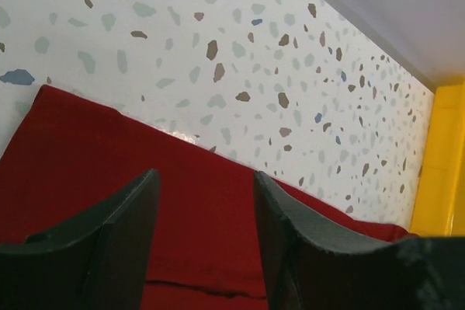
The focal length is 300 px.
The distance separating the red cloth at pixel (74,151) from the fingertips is 129 millimetres.
